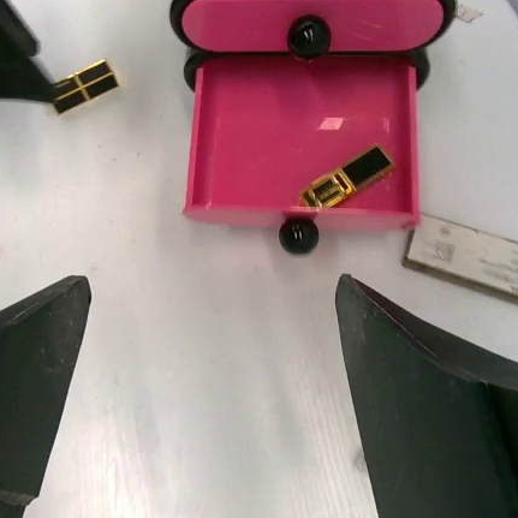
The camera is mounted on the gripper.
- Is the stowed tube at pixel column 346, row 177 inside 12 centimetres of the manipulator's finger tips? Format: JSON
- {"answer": false}
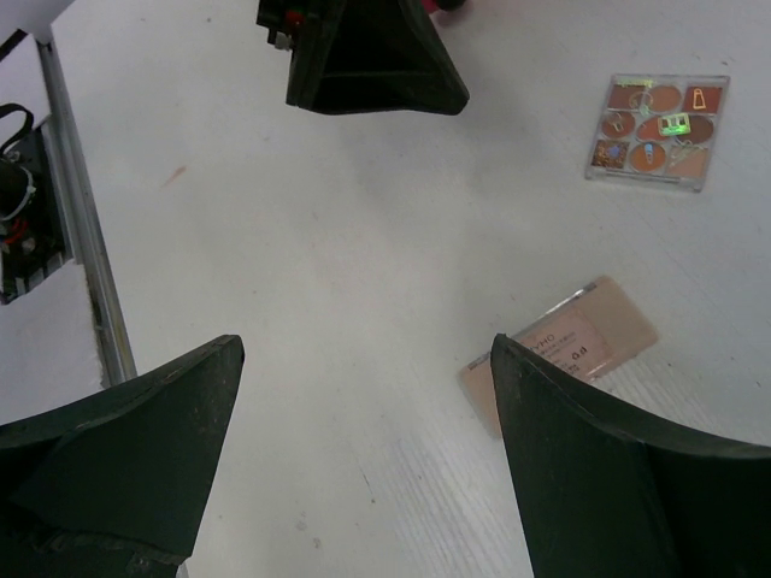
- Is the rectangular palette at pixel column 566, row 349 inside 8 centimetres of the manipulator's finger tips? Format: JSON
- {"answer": false}
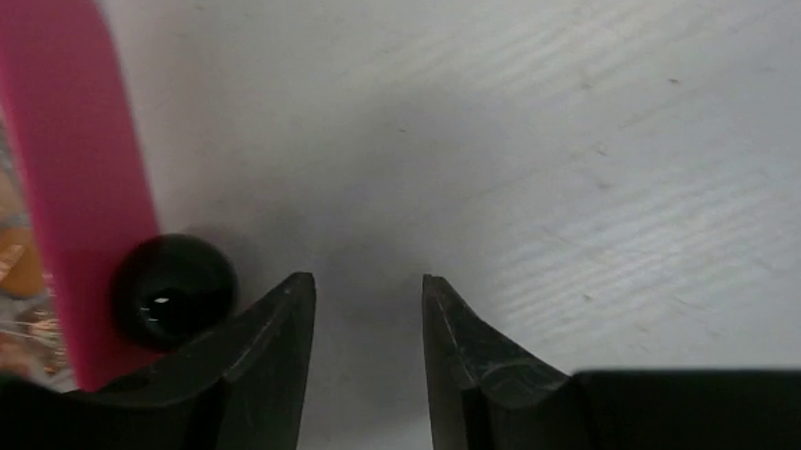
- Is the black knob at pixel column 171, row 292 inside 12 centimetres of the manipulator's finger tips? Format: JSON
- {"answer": true}
